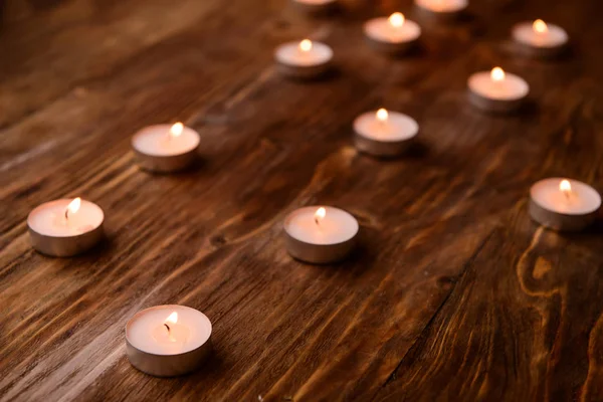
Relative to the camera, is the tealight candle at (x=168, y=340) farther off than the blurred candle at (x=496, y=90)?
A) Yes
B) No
B
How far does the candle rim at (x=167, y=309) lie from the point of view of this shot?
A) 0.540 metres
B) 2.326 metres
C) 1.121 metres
A
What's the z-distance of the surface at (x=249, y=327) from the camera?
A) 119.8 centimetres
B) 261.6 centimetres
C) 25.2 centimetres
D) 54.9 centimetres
D
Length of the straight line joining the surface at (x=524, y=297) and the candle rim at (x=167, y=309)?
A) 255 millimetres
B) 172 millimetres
B
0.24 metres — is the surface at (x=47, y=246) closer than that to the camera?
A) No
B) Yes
A
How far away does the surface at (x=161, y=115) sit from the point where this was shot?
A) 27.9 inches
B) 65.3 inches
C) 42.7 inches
A
